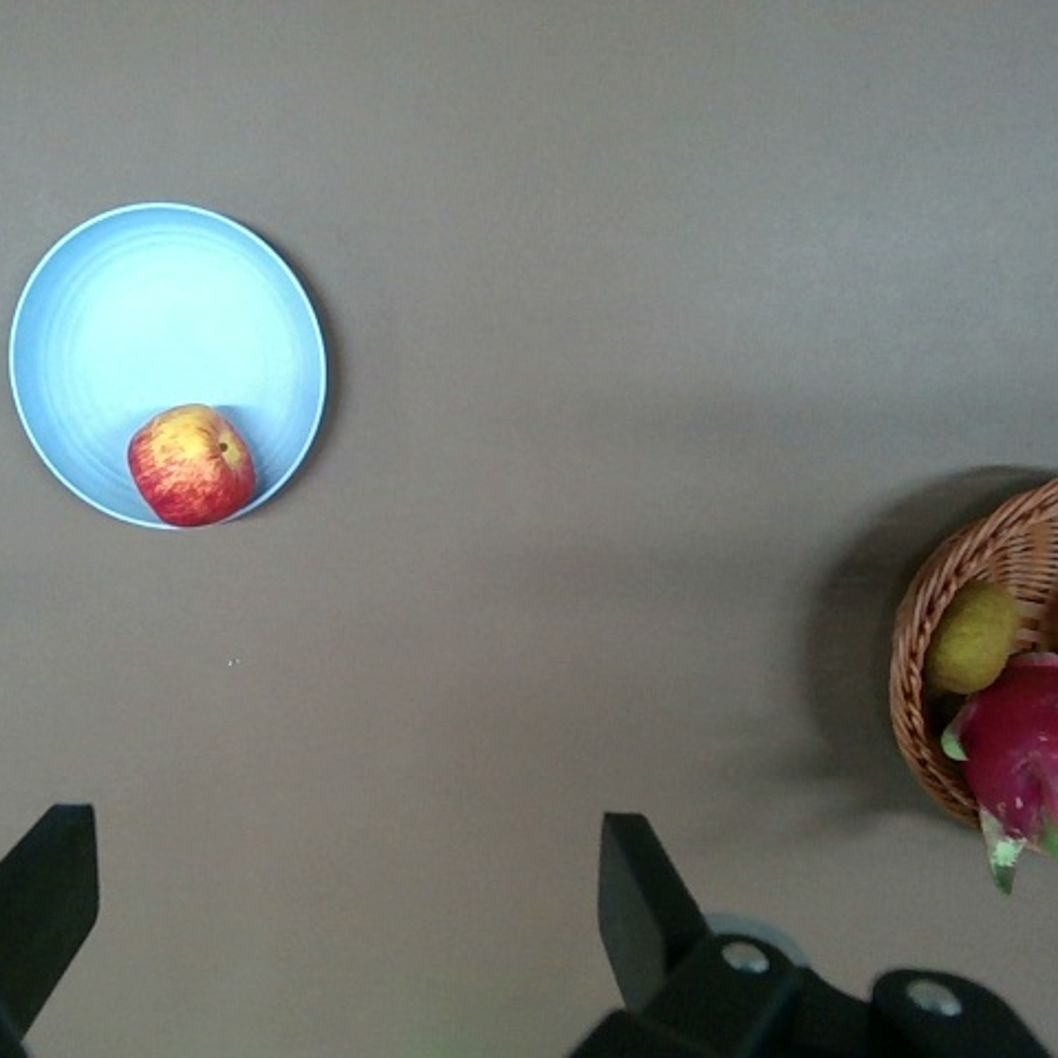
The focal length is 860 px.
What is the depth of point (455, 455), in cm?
55.9
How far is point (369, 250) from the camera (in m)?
0.533
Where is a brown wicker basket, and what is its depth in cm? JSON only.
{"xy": [1017, 541], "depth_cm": 53.9}
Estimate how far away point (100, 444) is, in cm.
55.7
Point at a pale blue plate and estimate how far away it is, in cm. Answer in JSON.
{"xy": [144, 320], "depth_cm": 54.1}
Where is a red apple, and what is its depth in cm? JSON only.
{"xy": [192, 466], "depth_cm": 49.3}
